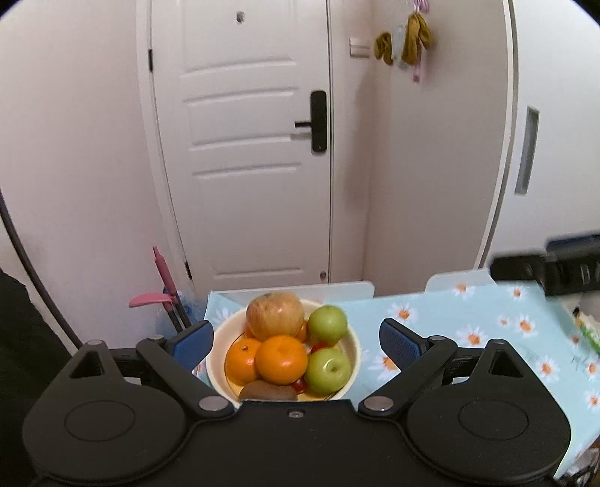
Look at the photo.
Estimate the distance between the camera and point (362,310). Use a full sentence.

The camera sees point (362,310) at a depth of 449 millimetres.

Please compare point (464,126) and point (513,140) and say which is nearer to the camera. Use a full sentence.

Of point (464,126) and point (513,140), the shallower in depth is point (513,140).

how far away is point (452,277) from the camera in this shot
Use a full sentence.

Point (452,277) appears at a camera distance of 468 millimetres.

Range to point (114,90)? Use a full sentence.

Seen from the camera, point (114,90) lies at a depth of 722 millimetres.

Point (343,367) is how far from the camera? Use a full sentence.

The picture puts point (343,367) at a depth of 296 millimetres.

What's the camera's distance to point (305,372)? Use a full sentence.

The distance from the camera to point (305,372) is 298 millimetres.

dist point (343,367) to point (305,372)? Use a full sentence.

The estimated distance from point (305,372) to point (343,367) is 43 millimetres.

